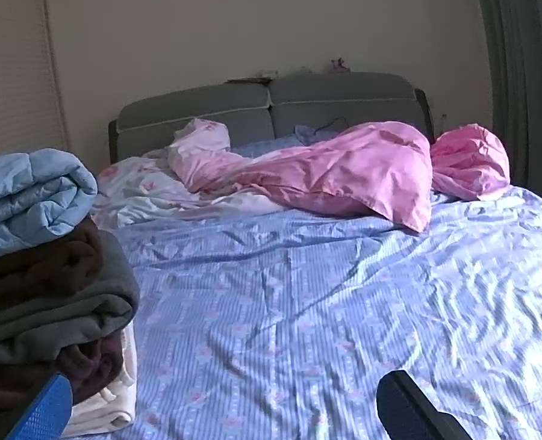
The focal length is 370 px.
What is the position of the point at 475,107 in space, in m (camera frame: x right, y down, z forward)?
(1.443, -0.822, 2.242)

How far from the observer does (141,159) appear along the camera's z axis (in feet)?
4.463

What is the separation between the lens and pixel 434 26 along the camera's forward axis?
6.817ft

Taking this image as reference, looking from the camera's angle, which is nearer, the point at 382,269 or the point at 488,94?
the point at 382,269

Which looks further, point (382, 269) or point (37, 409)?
point (382, 269)

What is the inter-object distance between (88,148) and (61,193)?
7.145 feet

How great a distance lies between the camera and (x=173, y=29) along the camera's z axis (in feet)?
6.783

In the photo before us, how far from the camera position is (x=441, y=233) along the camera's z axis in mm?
791

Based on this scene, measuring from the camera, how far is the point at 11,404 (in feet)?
1.061

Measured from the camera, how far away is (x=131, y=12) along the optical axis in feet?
6.592

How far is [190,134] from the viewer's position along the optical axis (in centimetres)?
134.4

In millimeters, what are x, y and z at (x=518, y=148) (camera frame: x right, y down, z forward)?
(1561, -492, 1924)

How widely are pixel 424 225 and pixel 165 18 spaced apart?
80.53 inches

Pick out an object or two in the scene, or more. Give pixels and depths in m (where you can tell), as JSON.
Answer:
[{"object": "grey headboard", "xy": [270, 105], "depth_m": 2.034}, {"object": "green curtain", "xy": [530, 39]}, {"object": "bed", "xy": [288, 340], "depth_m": 0.512}, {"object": "crumpled pink duvet", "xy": [349, 171], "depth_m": 0.896}]

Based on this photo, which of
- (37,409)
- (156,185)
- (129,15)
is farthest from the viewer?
(129,15)

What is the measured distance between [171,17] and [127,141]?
34.29 inches

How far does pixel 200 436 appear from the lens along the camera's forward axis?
0.368 metres

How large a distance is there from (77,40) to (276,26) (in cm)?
129.1
